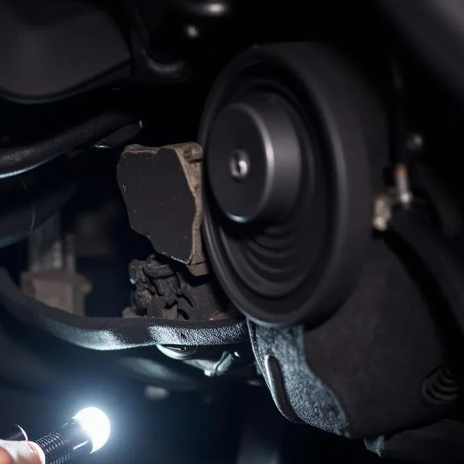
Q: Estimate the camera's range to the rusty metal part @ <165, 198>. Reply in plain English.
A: In camera coordinates, the rusty metal part @ <165, 198> has a depth of 106.9 cm.
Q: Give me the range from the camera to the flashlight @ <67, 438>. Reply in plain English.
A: From the viewpoint of this photo, the flashlight @ <67, 438> is 114.6 cm away.
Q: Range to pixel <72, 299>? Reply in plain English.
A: Measured from the camera, pixel <72, 299> is 149.5 cm away.
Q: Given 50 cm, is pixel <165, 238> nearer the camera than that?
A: No
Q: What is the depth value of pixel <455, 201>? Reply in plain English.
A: The camera sees pixel <455, 201> at a depth of 88.3 cm.
